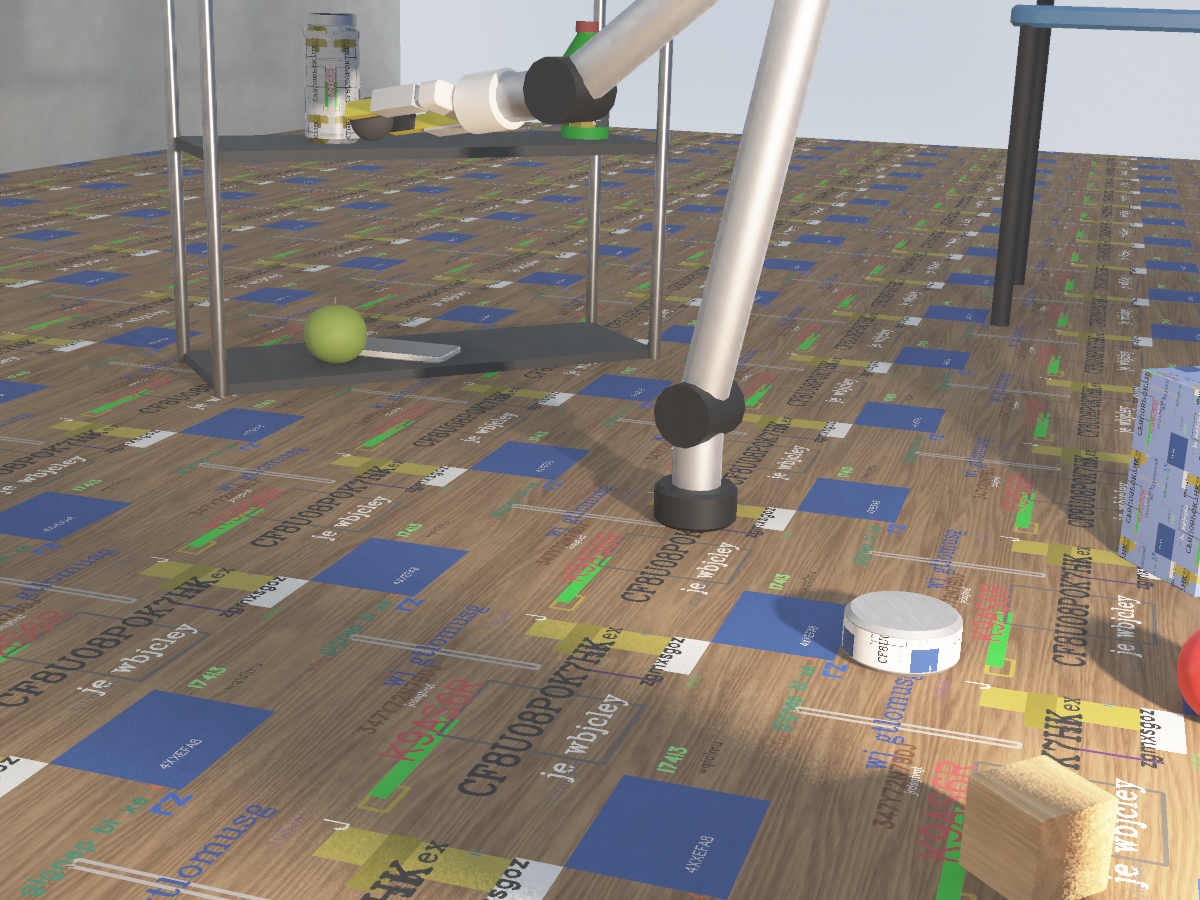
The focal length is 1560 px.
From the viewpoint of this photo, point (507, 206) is 3.4m away.
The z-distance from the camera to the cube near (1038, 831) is 0.8m.
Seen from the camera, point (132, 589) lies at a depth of 1.2m.
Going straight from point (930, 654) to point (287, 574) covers 0.5m.
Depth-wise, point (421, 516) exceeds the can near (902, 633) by 0.3m.
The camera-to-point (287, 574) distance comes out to 1.3m.
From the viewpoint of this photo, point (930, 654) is 1.1m away.
